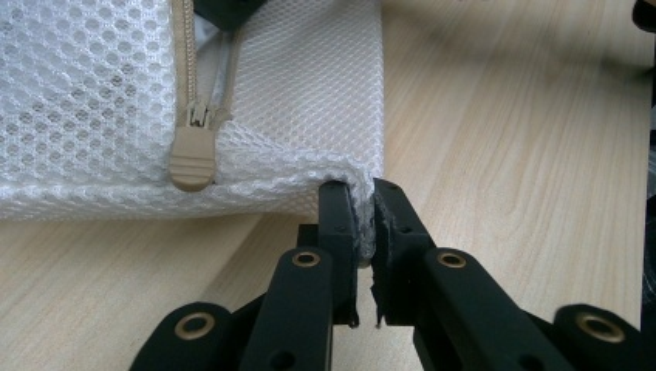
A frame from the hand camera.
point column 567, row 88 distance from lens - 205 mm
front-most of point column 218, row 215, point column 147, row 50 - point column 147, row 50
range to point column 627, row 85 - 218 mm
